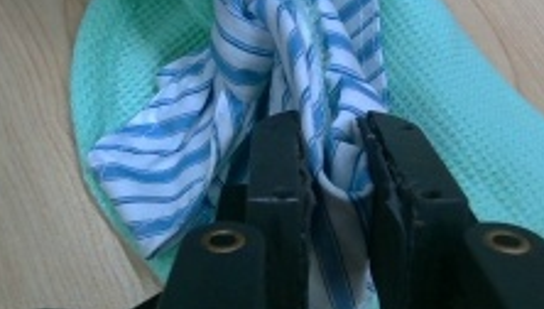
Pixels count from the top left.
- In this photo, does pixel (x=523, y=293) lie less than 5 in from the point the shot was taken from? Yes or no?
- yes
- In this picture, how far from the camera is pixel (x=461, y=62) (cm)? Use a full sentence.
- Seen from the camera, pixel (x=461, y=62) lies at a depth of 15.8 cm.
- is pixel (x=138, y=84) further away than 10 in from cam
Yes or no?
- no
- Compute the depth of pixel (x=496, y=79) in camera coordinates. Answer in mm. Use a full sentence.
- From where the picture was taken, pixel (x=496, y=79) is about 165 mm away.
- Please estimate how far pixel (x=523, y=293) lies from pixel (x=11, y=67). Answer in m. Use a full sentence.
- The Euclidean distance from pixel (x=523, y=293) to pixel (x=11, y=67) measures 0.150 m.
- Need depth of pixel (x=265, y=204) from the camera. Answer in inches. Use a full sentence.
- The distance between the lens and pixel (x=265, y=204) is 2.9 in.
